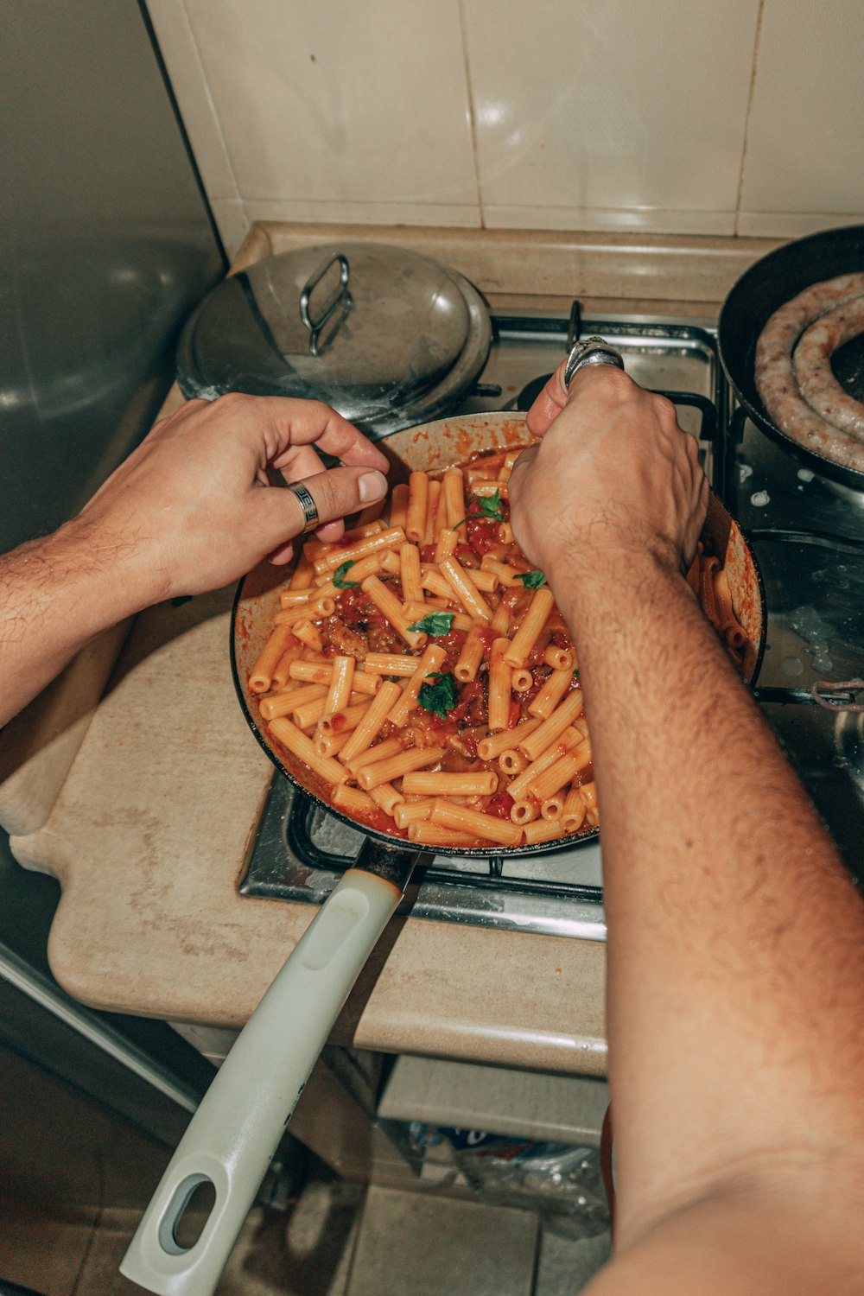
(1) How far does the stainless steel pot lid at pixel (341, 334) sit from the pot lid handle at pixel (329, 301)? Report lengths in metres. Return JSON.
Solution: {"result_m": 0.031}
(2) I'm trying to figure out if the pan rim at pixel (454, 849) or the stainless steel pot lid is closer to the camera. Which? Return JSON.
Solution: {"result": "pan rim"}
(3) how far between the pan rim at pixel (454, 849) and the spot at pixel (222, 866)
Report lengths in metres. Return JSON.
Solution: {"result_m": 0.168}
